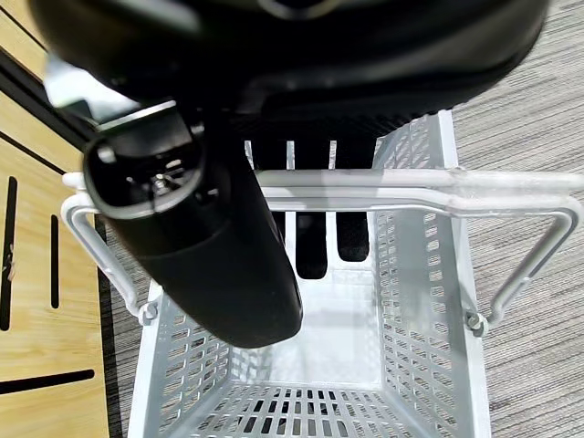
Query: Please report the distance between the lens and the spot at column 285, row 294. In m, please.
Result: Approximately 0.087 m.
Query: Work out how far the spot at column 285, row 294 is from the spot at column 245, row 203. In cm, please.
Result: Approximately 3.7 cm.
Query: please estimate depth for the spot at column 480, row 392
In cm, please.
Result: Approximately 19.8 cm.
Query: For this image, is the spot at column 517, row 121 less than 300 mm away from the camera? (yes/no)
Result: No.
